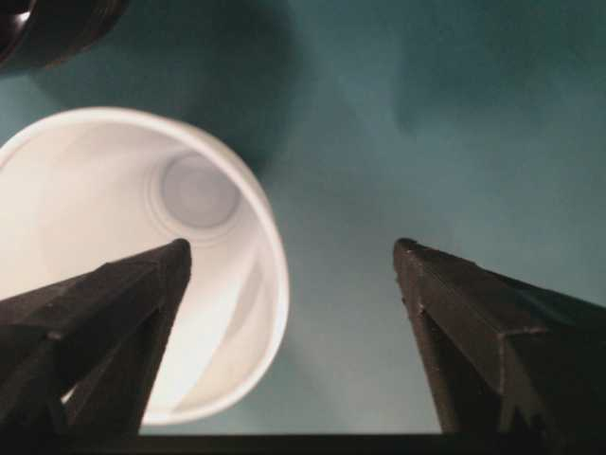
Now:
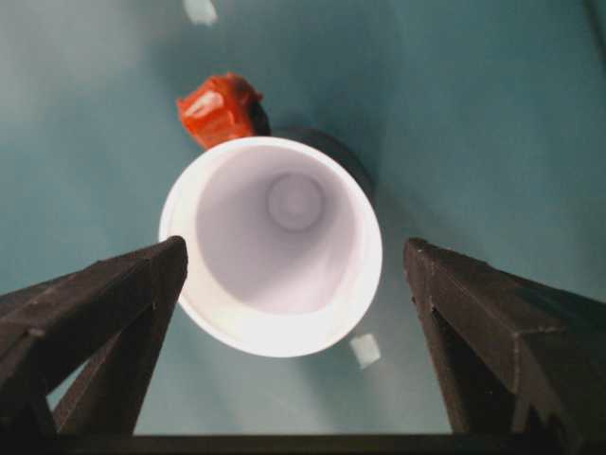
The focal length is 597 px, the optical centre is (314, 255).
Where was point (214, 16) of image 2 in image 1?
out of view
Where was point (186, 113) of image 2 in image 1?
out of view
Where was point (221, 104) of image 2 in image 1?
out of view
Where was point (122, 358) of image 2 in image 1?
on the gripper
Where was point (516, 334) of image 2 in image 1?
on the gripper
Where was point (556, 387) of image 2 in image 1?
on the gripper
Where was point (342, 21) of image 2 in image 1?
out of view
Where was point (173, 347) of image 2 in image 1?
out of view
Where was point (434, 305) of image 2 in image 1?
on the gripper
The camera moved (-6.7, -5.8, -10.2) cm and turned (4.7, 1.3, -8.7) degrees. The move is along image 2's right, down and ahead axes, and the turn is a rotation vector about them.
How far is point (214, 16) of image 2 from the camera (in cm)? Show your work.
Match in image 1: out of view, so can't triangulate
Depth ≈ 26.7 cm
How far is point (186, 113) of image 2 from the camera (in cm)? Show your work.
Match in image 1: out of view, so can't triangulate
Depth ≈ 22.0 cm
